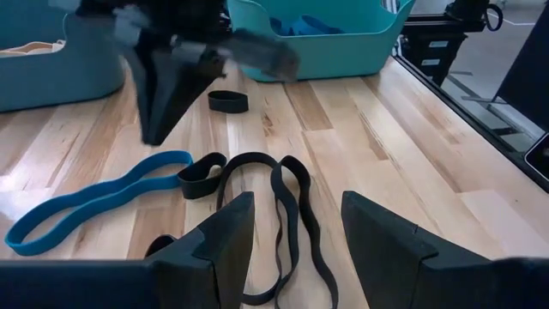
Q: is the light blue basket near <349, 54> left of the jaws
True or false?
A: False
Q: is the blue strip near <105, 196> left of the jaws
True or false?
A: True
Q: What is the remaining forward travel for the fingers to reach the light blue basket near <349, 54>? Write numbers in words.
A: Thirty-three centimetres
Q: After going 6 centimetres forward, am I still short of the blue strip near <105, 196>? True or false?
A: True
